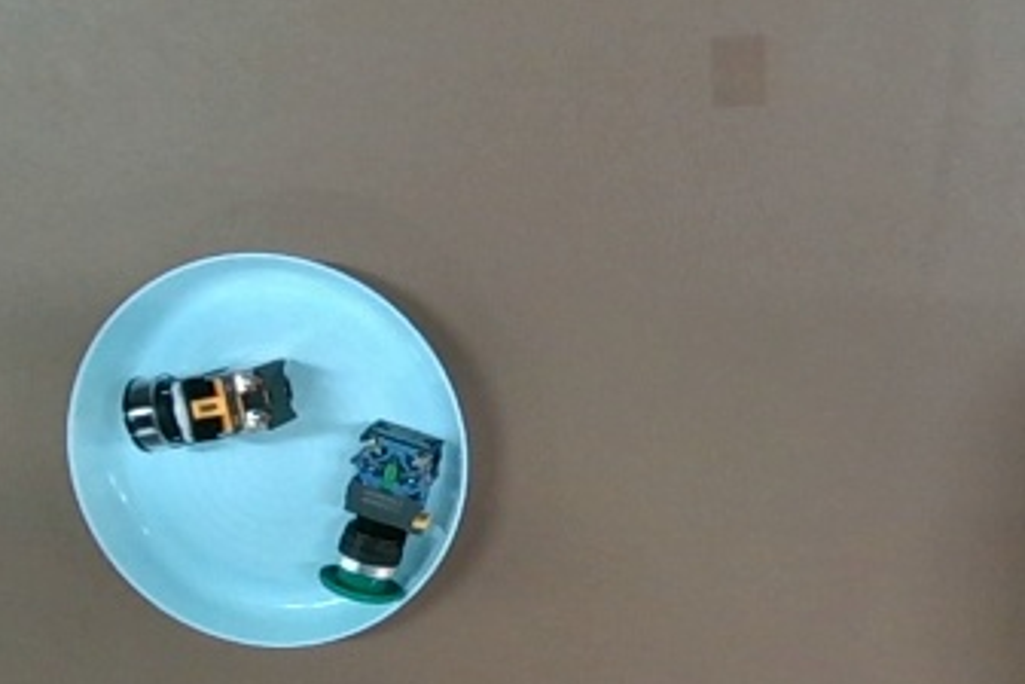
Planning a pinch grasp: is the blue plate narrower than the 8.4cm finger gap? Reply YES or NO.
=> NO
